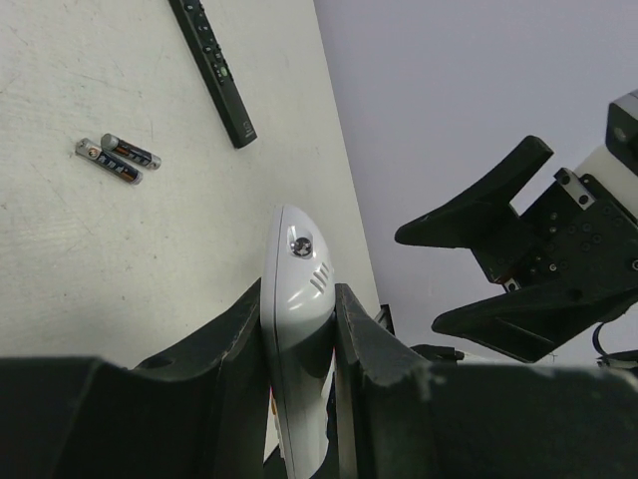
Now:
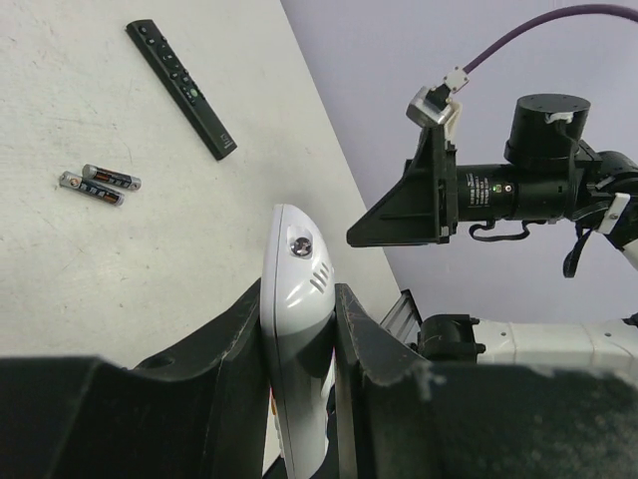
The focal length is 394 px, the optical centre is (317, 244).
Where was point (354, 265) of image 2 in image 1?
[344, 273]
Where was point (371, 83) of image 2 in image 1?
[387, 93]
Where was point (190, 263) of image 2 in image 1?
[197, 257]
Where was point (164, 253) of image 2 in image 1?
[173, 244]
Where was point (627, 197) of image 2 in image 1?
out of view
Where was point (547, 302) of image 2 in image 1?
hidden
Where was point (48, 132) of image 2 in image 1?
[70, 89]
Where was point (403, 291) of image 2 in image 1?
[382, 306]
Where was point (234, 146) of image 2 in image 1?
[254, 136]
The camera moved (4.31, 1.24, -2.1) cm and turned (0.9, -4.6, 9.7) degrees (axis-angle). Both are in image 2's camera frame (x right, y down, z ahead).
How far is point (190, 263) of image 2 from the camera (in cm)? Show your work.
Same point in image 1: (197, 257)
Lens distortion: small
Corrected for the turn = (197, 257) rotated by (-0.9, 4.6, -9.7) degrees = (235, 280)
Disparity in x = 235 − 190 = 45 px
Pixels from centre = 235 − 317 = -82 px
Depth = (focal length × move right − pixels from centre × move ahead) / disparity = (394 × 4.31 − (-82) × (-2.1)) / 45 = (1698.14 − 172.2) / 45 = 1525.94 / 45 = 33.9 cm
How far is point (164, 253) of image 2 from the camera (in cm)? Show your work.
Same point in image 1: (173, 244)
Lens distortion: small
Corrected for the turn = (173, 244) rotated by (-0.9, 4.6, -9.7) degrees = (210, 271)
Disparity in x = 210 − 164 = 46 px
Pixels from centre = 210 − 317 = -107 px
Depth = (focal length × move right − pixels from centre × move ahead) / disparity = (394 × 4.31 − (-107) × (-2.1)) / 46 = (1698.14 − 224.7) / 46 = 1473.44 / 46 = 32.0 cm
